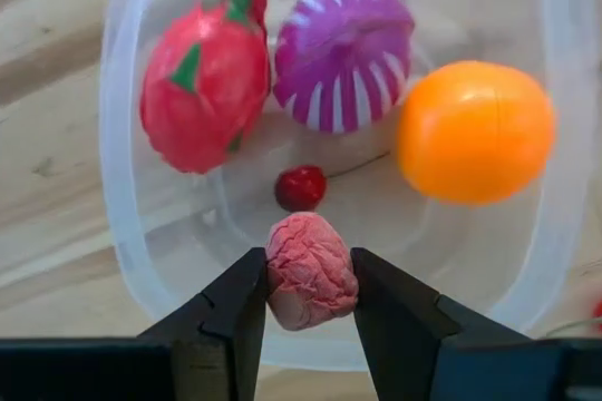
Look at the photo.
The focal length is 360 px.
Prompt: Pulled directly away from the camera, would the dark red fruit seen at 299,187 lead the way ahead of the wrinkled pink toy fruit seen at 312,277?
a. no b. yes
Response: b

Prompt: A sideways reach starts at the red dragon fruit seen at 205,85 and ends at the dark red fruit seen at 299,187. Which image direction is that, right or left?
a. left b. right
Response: b

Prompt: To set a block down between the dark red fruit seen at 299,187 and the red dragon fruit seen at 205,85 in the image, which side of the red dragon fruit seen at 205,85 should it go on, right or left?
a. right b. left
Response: a

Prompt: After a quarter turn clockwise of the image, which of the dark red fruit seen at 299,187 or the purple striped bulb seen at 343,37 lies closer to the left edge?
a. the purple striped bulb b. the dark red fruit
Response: b

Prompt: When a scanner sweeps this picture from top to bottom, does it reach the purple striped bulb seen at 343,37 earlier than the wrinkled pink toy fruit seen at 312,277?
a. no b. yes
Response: b

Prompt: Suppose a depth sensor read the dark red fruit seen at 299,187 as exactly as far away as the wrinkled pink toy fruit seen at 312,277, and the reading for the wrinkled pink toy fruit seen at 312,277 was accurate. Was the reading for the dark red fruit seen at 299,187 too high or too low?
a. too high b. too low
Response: b

